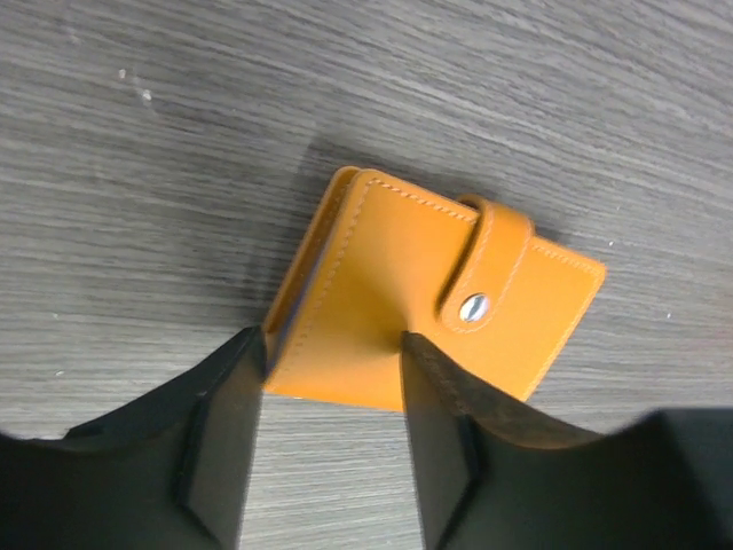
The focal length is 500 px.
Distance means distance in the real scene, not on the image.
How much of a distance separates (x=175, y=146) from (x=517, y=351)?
0.419 ft

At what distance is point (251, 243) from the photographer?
14.1 centimetres

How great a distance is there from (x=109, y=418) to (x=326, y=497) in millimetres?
154

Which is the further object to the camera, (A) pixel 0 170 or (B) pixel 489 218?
(B) pixel 489 218

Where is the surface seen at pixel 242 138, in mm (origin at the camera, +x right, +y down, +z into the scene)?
(-32, -35, 126)

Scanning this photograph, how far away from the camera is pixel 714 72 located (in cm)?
17.7

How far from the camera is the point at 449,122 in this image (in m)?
0.147

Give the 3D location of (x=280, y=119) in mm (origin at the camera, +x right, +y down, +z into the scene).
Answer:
(-23, -40, 127)

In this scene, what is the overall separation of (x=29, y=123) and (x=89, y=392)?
7.9 centimetres

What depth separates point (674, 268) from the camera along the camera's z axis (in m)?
0.224

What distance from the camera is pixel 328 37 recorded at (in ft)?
0.402

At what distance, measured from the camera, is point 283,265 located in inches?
5.85

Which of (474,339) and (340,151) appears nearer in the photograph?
(340,151)

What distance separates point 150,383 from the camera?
0.150 metres

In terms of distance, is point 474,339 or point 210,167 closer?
point 210,167

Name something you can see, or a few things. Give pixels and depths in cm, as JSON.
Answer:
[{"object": "card holder", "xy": [426, 287], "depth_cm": 14.8}, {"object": "silver stud", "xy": [472, 306], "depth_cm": 15.3}]

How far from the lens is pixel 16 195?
112 mm

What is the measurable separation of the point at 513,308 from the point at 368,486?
108 millimetres
